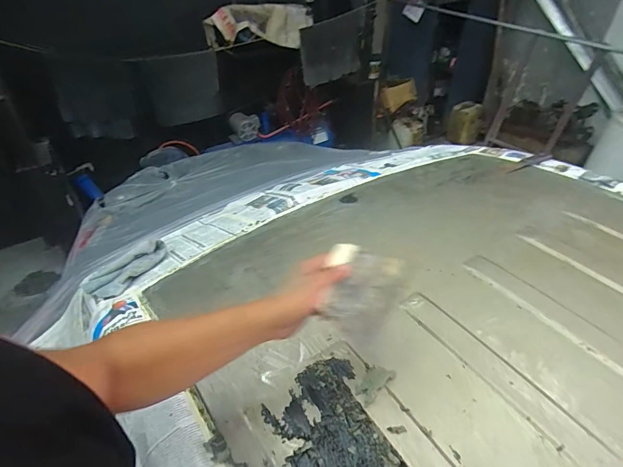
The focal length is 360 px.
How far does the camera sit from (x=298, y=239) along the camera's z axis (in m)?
0.78

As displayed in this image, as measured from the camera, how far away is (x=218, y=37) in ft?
8.36

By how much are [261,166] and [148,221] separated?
0.64 meters

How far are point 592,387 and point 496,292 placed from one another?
17.1 centimetres

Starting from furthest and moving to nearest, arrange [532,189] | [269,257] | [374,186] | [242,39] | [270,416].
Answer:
[242,39], [374,186], [532,189], [269,257], [270,416]

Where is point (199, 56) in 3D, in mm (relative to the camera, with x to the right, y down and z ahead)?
(-700, -1111, 2243)

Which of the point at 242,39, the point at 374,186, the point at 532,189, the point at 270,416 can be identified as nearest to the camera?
the point at 270,416

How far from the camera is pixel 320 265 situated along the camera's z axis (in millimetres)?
474

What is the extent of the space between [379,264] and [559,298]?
12.49 inches

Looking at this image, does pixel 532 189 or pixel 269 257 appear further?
pixel 532 189

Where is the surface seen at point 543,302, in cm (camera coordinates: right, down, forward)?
(36.5, 10.8, 56.4)

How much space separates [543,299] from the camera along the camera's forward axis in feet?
1.86

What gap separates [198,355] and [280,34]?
2696 mm

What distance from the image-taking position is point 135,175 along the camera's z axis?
2129 mm

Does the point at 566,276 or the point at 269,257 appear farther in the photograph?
the point at 269,257

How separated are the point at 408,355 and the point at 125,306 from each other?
548 mm

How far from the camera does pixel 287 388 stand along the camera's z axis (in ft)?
1.61

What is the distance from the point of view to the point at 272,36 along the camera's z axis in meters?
2.54

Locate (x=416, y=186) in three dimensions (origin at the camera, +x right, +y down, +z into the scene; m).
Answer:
(0.271, -0.123, 0.927)

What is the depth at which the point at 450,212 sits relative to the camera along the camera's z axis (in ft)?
2.57

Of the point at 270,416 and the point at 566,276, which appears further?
the point at 566,276

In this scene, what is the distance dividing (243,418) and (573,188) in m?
0.87

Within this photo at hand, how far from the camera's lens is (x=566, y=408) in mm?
435
